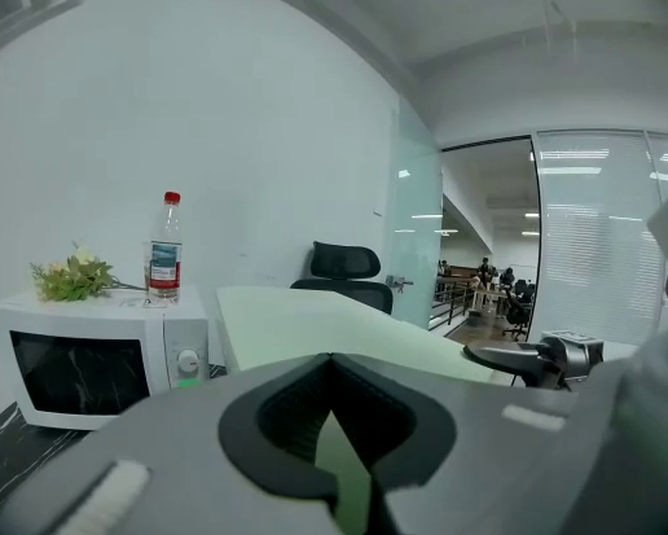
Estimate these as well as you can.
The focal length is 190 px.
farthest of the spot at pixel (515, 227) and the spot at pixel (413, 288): the spot at pixel (515, 227)
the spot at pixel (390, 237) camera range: 1.27 metres
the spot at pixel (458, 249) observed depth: 3.95 metres
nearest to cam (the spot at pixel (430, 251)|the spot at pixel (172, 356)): the spot at pixel (172, 356)
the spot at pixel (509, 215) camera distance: 3.53 metres
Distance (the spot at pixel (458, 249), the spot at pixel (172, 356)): 4.85 metres
